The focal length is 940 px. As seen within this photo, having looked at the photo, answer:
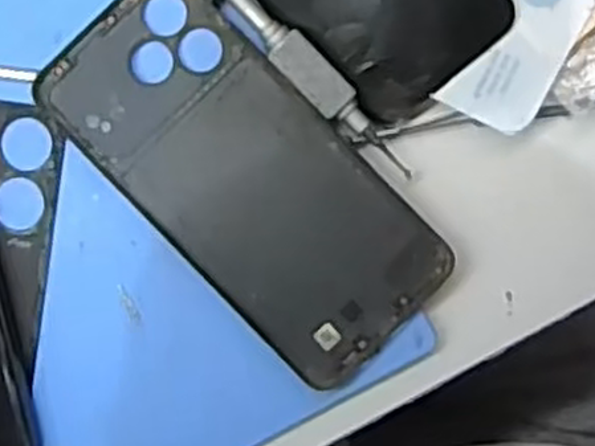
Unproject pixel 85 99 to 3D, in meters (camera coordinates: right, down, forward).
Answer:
(-0.084, -0.049, 0.370)

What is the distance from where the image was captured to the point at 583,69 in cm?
34.5

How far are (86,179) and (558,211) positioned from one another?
189mm

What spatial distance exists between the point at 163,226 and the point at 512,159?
139mm

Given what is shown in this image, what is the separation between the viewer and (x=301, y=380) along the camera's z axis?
0.368 meters

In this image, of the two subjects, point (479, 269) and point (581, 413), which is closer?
point (479, 269)

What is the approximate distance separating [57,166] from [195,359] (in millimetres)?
96

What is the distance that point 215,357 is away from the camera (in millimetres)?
373

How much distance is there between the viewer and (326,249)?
36.8cm

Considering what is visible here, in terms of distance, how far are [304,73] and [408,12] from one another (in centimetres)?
4.6

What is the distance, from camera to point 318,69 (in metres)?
0.356

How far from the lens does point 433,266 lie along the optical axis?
365mm

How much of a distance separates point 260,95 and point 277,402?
0.121m

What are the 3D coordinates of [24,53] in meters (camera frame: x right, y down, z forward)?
(-0.109, -0.068, 0.373)

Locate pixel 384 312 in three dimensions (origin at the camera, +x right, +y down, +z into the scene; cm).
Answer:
(3.4, 3.5, 36.7)

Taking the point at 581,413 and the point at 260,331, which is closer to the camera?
the point at 260,331

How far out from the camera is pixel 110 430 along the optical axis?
15.11 inches

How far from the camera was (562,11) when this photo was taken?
13.45 inches

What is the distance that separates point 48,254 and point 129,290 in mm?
37

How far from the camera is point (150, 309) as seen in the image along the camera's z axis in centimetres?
37.6

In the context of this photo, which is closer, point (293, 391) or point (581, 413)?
point (293, 391)
